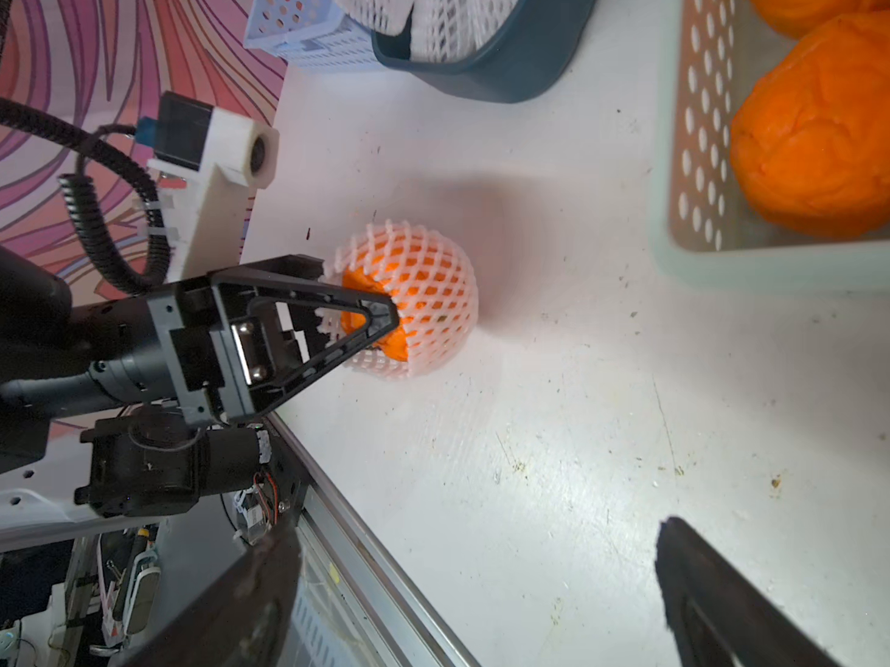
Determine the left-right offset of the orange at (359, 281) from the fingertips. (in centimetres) Left: 6.5 cm
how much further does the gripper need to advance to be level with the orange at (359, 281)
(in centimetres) Approx. 13.3 cm
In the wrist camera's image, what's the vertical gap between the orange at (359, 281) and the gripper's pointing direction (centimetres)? Up: 0.5 cm
